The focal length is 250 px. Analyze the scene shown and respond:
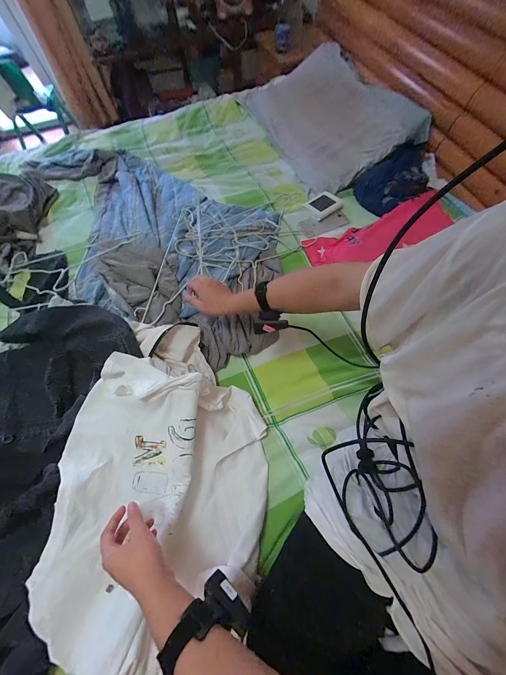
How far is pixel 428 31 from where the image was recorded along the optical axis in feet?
2.20

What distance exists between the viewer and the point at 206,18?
123.9cm

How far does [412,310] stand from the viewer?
0.29m

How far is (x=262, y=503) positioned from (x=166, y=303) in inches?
20.26

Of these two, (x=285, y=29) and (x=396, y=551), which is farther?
(x=285, y=29)

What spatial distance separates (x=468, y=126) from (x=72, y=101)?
6.926 ft

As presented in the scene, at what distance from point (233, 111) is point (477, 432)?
4.614ft

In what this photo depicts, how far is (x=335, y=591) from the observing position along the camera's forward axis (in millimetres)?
432

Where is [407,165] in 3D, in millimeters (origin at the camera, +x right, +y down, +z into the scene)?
(470, -522, 770)

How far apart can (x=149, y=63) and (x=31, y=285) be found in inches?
58.47

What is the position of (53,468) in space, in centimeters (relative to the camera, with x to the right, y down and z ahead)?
(-38.7, 25.4, 49.2)

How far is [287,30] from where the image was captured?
1.00 meters

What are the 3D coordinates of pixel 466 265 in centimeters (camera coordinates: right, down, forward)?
(18.7, -6.3, 22.2)

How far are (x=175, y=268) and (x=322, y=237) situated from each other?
1.474 feet

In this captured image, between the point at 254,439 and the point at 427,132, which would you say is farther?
the point at 427,132

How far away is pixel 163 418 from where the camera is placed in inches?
20.66

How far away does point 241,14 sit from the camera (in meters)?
1.24

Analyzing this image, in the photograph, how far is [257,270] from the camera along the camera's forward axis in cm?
73.7

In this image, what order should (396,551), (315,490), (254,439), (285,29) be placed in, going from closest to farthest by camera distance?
(396,551) < (315,490) < (254,439) < (285,29)

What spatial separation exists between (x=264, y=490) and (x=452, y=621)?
0.31 meters

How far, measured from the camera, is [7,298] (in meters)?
0.73

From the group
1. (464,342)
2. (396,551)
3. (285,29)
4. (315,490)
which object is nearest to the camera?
(464,342)

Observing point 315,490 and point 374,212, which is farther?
point 374,212
